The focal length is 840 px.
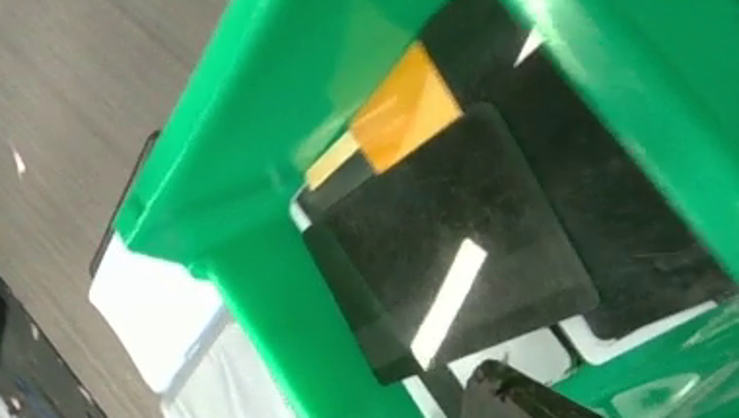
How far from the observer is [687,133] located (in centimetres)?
11.8

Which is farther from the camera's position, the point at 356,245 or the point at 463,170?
the point at 356,245

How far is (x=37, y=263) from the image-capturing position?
456mm

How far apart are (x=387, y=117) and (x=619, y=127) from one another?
10.8 centimetres

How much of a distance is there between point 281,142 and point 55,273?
0.892 ft

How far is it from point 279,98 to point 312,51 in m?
0.01

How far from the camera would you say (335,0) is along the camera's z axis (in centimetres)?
17.6

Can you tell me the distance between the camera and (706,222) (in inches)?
4.70

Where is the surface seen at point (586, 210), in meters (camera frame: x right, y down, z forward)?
(0.047, 0.001, 0.196)

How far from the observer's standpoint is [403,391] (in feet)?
0.86

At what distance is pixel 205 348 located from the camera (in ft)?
1.09

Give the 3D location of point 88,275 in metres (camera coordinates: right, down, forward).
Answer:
(-0.145, 0.034, 0.417)

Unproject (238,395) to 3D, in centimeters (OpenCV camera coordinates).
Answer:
(-5.1, 7.2, 31.9)

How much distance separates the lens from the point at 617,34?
0.398 ft

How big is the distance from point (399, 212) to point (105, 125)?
18.4cm

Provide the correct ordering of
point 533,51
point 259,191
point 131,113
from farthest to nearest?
1. point 131,113
2. point 259,191
3. point 533,51

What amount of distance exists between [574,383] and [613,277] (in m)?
0.03

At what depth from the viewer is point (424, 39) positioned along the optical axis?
21.4cm

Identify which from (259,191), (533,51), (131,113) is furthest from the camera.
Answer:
(131,113)

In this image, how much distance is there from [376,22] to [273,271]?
0.10m

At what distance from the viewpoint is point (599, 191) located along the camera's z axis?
0.19 metres

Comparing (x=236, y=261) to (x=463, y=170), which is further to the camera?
(x=236, y=261)

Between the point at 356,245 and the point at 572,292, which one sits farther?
the point at 356,245
